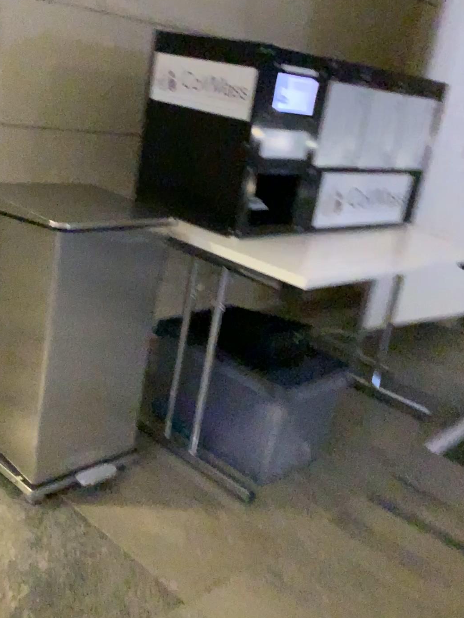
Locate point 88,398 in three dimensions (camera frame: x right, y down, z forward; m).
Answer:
(-0.38, 0.24, 1.87)

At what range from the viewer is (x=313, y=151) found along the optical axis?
2.05 meters

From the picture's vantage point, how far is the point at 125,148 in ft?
8.65

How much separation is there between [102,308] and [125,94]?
1.11 meters

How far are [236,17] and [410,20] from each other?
1.29 m

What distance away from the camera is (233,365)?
2.22m

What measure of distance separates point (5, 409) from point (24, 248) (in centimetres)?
48

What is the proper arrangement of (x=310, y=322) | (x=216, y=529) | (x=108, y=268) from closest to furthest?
1. (x=108, y=268)
2. (x=216, y=529)
3. (x=310, y=322)

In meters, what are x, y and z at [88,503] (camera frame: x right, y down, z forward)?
(-0.39, 0.53, 1.92)

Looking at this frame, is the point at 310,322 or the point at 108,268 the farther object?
the point at 310,322

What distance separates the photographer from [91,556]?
5.62 feet

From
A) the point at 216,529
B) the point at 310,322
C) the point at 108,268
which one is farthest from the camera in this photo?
the point at 310,322

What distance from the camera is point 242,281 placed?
3483mm

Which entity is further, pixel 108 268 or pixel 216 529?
pixel 216 529

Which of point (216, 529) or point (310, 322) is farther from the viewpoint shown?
point (310, 322)

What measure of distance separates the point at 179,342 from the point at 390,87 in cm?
105

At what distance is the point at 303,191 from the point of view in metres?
2.07

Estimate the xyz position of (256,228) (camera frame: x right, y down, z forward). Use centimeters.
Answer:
(7, -23, 206)

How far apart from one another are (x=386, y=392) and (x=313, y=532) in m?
1.19

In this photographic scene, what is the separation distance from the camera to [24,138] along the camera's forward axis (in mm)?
2308

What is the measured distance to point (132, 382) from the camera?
2009mm

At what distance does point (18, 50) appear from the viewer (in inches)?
86.2

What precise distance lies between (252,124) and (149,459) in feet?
3.49
